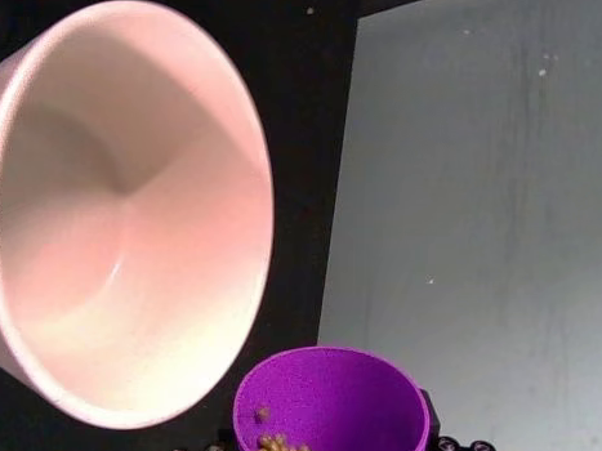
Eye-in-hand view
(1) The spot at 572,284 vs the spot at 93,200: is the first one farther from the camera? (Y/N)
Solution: Y
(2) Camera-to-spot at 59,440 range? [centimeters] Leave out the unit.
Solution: 21.5
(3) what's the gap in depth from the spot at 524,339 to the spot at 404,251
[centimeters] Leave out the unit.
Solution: 9.9
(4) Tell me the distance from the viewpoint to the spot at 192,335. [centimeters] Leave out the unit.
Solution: 20.0
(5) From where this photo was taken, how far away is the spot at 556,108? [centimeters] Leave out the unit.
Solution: 72.0
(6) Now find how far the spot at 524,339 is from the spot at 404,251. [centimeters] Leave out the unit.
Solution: 20.0
